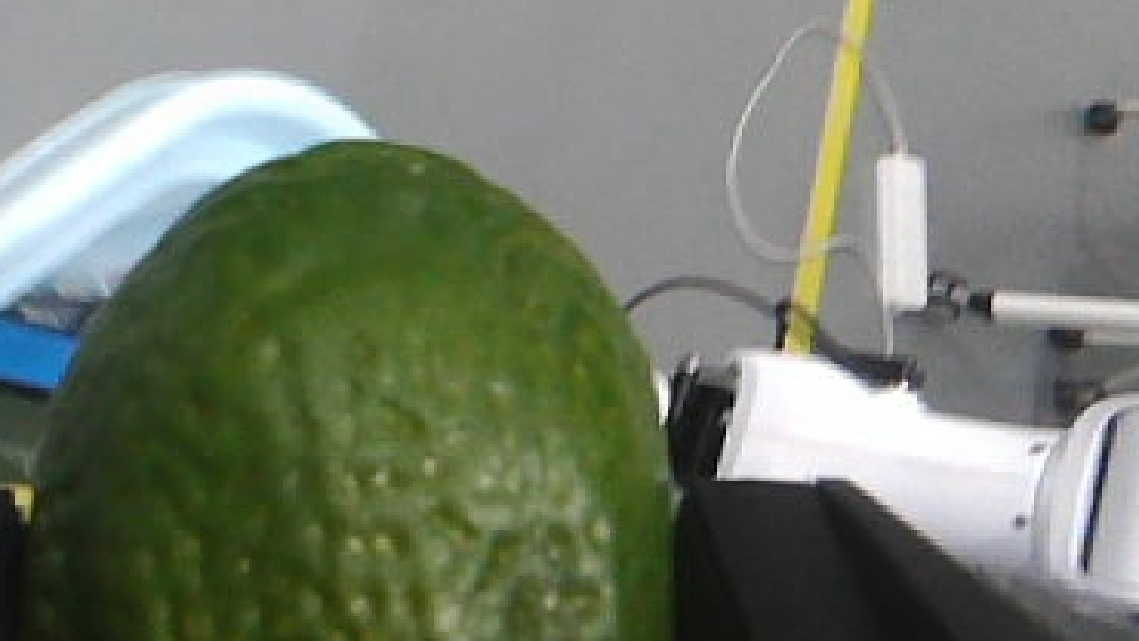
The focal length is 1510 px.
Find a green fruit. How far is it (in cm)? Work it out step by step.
Location: (346, 596)
Edge pixels: (29, 557), (669, 557)
Size in the image = 669 - 29 = 640 px
True size ~ 4.5 cm
Distance = focal length * true size / size in the image = 1510 * 4.5 / 640 = 10.6 cm
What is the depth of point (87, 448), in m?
0.11
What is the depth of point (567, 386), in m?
0.11
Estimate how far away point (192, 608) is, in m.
0.10
